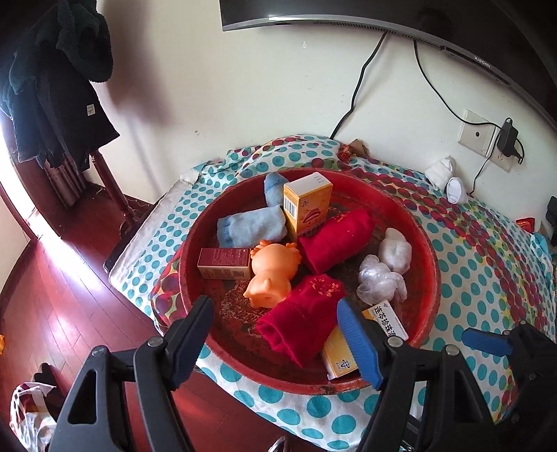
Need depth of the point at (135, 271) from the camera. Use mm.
463 mm
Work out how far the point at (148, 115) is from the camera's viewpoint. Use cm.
66.6 cm
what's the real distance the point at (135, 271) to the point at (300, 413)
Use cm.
49.9 cm
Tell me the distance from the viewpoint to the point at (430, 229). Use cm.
30.8 cm
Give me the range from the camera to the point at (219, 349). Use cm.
17.4 cm
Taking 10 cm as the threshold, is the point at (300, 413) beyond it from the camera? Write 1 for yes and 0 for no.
1
